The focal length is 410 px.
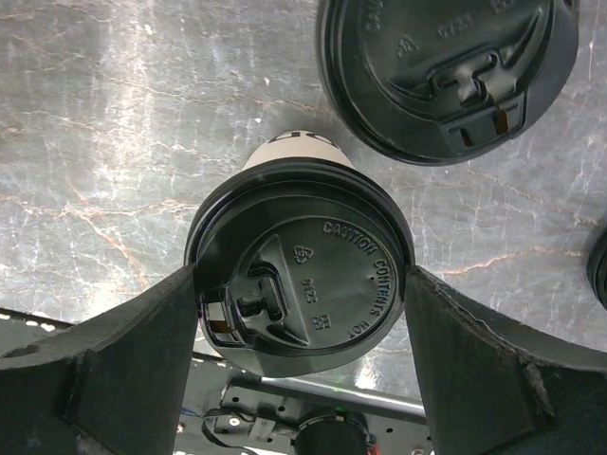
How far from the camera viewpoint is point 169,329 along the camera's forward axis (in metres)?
0.112

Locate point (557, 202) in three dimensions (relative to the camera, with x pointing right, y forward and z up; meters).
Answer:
(0.179, 0.285, 0.018)

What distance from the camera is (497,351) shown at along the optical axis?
0.076 m

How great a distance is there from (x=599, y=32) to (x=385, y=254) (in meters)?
0.217

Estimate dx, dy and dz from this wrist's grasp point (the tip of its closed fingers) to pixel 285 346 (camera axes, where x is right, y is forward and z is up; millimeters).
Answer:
(-6, 7, -28)

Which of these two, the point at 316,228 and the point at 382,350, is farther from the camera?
the point at 382,350

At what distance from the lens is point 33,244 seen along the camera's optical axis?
289 mm

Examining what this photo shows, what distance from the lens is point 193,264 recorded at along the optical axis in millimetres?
144

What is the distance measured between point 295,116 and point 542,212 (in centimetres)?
18.7

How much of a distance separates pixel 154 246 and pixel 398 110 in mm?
213

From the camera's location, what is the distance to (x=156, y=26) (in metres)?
0.234

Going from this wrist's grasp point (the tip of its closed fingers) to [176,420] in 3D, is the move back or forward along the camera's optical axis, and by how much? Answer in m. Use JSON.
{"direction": "back", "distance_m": 0.029}

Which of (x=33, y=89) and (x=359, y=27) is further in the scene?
(x=33, y=89)

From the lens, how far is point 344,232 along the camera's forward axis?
0.139 metres

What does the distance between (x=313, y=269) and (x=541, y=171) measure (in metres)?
0.211

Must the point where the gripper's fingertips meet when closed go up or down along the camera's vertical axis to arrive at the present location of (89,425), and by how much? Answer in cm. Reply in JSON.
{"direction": "down", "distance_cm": 1.8}

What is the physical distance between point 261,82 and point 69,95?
4.59 inches

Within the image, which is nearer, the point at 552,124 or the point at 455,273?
the point at 552,124

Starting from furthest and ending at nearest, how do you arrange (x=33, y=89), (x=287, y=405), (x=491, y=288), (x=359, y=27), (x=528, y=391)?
(x=287, y=405)
(x=491, y=288)
(x=33, y=89)
(x=359, y=27)
(x=528, y=391)

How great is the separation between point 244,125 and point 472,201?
16.3 centimetres

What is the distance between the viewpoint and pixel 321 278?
14.6cm

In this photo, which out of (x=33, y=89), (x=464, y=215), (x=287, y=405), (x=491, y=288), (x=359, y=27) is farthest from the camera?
(x=287, y=405)

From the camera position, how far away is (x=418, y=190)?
279 mm

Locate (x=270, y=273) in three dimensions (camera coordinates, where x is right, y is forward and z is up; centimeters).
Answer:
(-1.1, 14.5, -1.6)

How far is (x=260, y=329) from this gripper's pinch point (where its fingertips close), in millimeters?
26

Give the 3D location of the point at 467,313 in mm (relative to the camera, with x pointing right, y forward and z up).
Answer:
(39, 97, -20)

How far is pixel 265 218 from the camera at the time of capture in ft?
0.446
